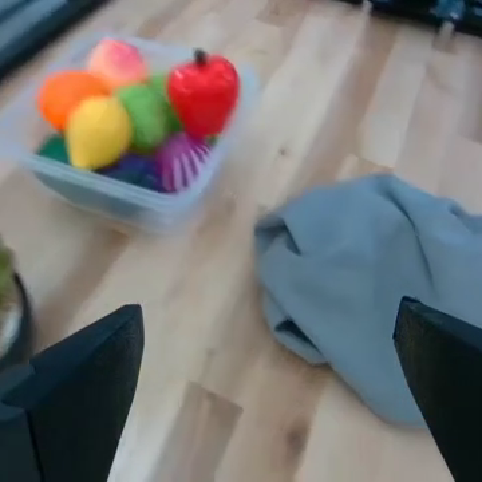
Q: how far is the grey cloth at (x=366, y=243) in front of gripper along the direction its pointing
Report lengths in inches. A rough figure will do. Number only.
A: 7
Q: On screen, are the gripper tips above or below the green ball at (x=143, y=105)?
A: below
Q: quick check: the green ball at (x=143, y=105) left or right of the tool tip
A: left
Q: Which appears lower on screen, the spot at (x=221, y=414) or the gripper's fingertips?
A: the spot at (x=221, y=414)
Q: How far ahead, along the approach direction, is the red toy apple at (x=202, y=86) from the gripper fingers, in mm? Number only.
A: 235
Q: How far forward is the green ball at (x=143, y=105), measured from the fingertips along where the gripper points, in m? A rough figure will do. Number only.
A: 0.25
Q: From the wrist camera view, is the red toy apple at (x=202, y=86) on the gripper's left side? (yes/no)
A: yes
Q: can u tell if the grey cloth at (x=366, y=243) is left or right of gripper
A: right
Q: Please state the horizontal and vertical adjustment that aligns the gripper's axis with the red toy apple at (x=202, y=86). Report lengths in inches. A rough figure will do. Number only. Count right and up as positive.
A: -1, 2
